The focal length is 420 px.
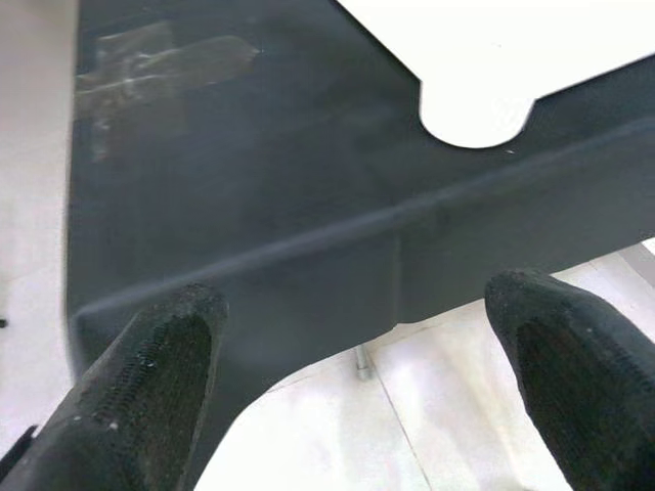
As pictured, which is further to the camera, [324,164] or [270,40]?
[270,40]

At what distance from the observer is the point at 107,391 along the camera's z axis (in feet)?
0.20

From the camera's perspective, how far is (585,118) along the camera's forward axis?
281 mm

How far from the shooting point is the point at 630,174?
287 mm

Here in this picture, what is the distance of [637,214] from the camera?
0.32 metres

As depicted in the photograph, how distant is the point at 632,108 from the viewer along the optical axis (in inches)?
11.02

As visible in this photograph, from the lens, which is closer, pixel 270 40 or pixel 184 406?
pixel 184 406

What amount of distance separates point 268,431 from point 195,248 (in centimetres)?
65.7

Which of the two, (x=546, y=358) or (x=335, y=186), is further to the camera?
(x=335, y=186)

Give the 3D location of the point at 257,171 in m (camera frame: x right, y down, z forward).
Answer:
(-0.049, -0.051, 0.291)

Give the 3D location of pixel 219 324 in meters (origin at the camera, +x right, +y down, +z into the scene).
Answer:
(-0.025, 0.018, 0.095)

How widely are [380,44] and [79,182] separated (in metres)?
0.27

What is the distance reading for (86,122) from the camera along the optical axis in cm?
34.4

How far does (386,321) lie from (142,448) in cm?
26.6

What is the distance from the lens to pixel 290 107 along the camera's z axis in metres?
0.33

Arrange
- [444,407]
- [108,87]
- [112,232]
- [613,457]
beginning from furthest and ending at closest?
1. [444,407]
2. [108,87]
3. [112,232]
4. [613,457]

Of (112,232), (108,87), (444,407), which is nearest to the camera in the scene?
(112,232)

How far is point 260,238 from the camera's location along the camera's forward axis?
0.859 feet

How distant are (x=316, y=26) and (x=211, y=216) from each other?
9.15 inches

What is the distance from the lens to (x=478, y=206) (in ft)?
0.89

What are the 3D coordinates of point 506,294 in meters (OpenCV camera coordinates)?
(0.040, 0.011, 0.093)

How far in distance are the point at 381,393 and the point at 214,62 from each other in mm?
683

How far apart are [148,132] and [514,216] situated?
28.1 centimetres
